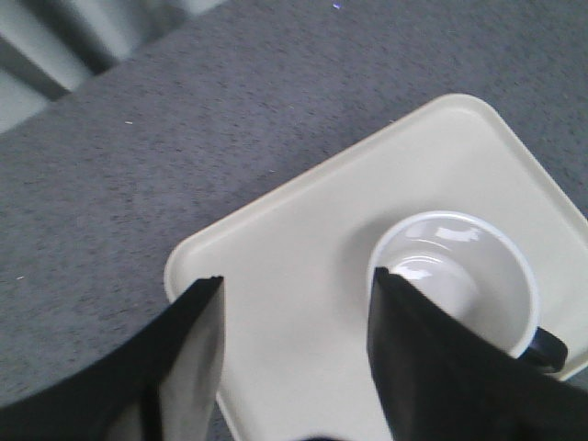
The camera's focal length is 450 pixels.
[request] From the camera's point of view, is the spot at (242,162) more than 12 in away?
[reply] yep
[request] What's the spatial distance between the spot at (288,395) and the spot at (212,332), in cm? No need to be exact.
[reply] 25 cm
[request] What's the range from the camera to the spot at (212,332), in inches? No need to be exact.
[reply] 4 in
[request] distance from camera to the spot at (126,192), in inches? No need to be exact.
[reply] 15 in
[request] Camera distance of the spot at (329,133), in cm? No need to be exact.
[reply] 39 cm
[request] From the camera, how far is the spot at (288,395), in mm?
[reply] 327 mm
